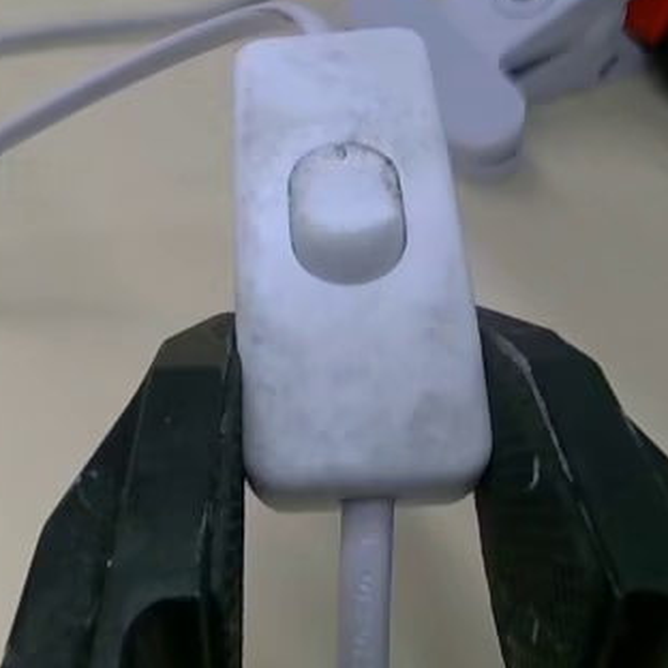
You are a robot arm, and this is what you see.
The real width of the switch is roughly 1.2 cm.
